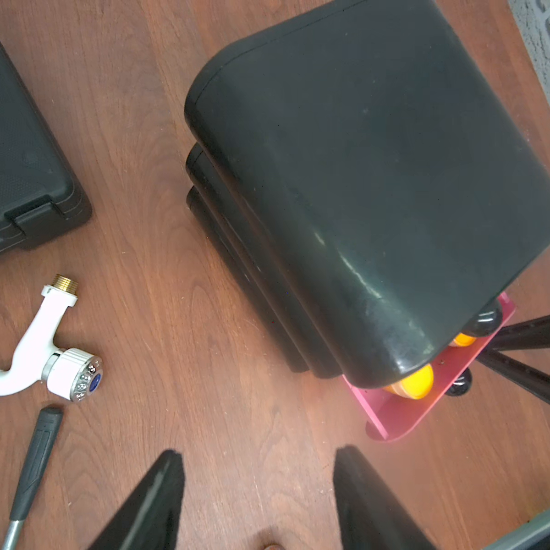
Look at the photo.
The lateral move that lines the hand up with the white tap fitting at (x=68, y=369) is 16 cm left.
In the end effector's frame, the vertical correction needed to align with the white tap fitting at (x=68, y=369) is 9 cm down.
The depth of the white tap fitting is 25 cm.
